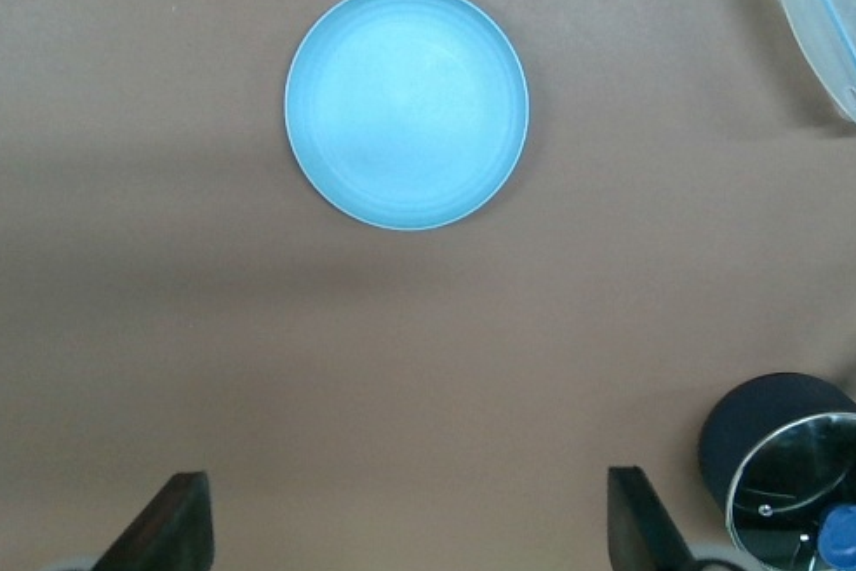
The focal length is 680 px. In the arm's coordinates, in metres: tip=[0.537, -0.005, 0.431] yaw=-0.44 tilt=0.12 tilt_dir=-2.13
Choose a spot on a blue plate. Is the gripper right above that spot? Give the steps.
Blue plate: pixel (407, 105)
Spot straight below the gripper: (445, 185)
Offset right in the image: about -0.031 m
Offset up in the image: about 0.068 m
Image right, in the arm's axes = (cos(yaw), sin(yaw)) = (cos(-0.44), sin(-0.44)) = (0.905, -0.426)
Image up, in the arm's axes = (-sin(yaw), cos(yaw)) = (0.426, 0.905)
Move = offset right * image right + offset up * image up = -0.031 * (0.905, -0.426) + 0.068 * (0.426, 0.905) = (0.001, 0.075) m
New position = tip + move = (0.537, -0.005) + (0.001, 0.075) = (0.538, 0.070) m
Distance to move = sqrt(0.001^2 + 0.075^2) = 0.075 m
Lined up (within 0.02 m)? 0.075 >= 0.02, so no
